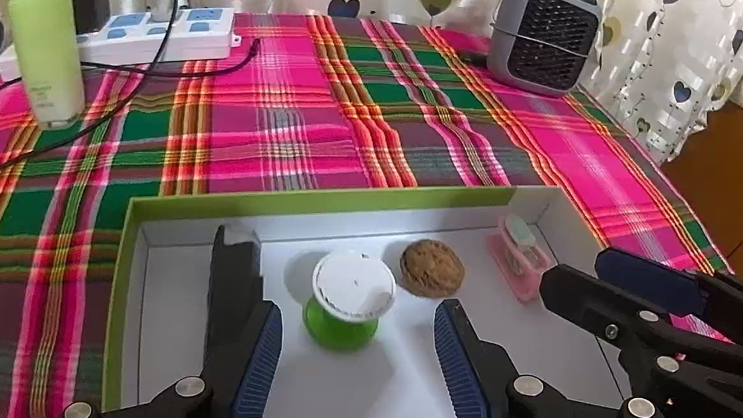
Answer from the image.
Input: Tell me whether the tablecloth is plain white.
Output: No, the tablecloth has a colourful plaid pattern.
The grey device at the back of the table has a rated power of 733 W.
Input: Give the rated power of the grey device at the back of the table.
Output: The grey device's rated power is 733 W.
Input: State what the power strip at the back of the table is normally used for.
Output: It is normally used to plug several electrical devices into one power source.
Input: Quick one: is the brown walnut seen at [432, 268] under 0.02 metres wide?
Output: No
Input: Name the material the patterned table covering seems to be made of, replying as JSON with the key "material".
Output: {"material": "fabric"}
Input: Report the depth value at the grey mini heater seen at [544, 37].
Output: 0.344 metres
